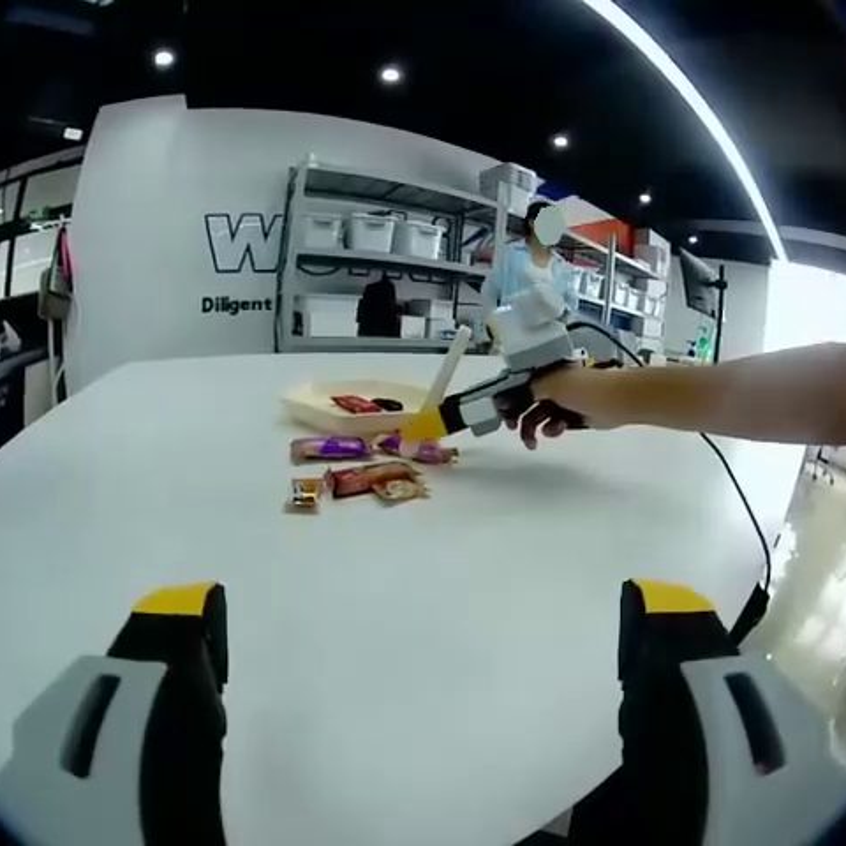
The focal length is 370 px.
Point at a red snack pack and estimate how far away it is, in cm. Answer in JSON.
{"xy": [348, 483], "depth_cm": 30.4}
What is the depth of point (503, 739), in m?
0.110
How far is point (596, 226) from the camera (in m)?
3.539
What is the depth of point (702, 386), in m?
0.264
